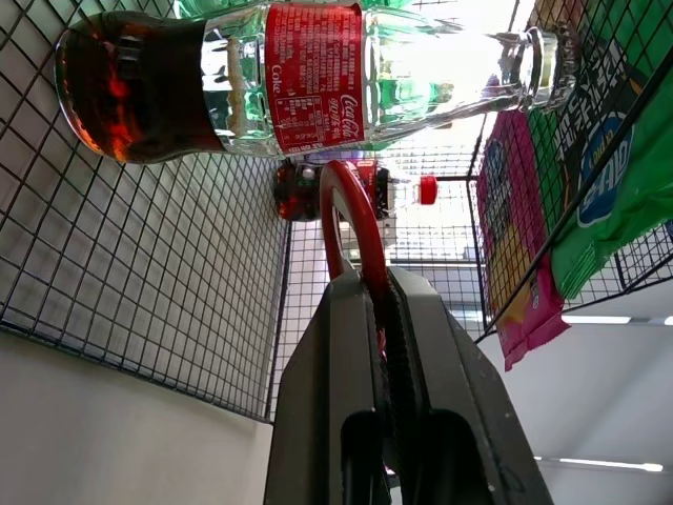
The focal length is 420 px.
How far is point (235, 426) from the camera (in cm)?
30.1
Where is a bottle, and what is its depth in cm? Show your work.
Position in the image: (263, 79)
Endpoints: (57, 92), (576, 61)
Apparent span = sqrt((576 - 57)^2 + (92 - 61)^2) = 520 px
Physical span: about 17.4 cm
Depth = focal length * physical span / apparent span = 420 * 17.4 / 520 = 14.1 cm
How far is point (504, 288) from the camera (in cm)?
34.4
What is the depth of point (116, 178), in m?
0.18
